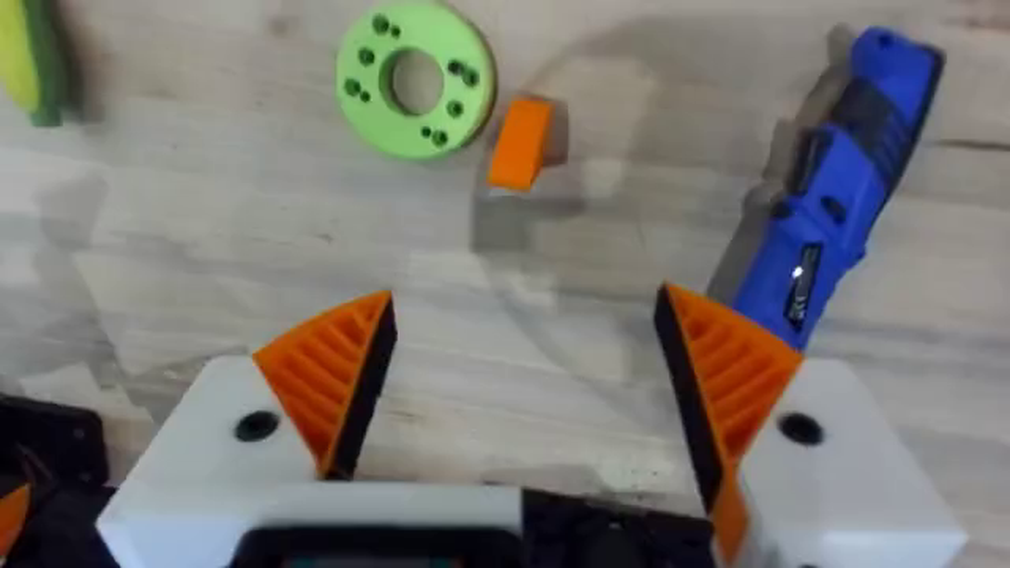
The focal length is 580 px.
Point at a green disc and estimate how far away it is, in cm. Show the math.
Position in the image: (422, 26)
Endpoints: (336, 80), (494, 80)
Size in the image = 494 − 336 = 158 px
Actual size ≈ 9.0 cm
Depth = focal length × actual size / size in the image = 580 × 9.0 / 158 = 33.0 cm
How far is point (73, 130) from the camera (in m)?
0.38
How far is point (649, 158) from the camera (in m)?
0.34
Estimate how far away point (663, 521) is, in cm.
40.6
